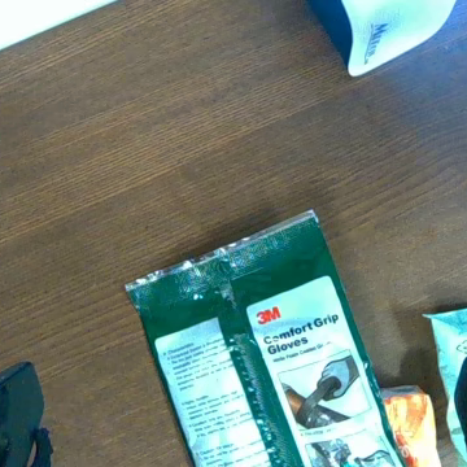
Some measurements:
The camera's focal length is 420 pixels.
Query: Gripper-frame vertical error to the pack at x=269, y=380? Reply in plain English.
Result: It's 5.2 inches down.
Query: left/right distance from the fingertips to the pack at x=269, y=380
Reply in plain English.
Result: It comes to 0.5 inches to the right.
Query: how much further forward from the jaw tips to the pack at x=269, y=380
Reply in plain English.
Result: It's 5.2 inches.
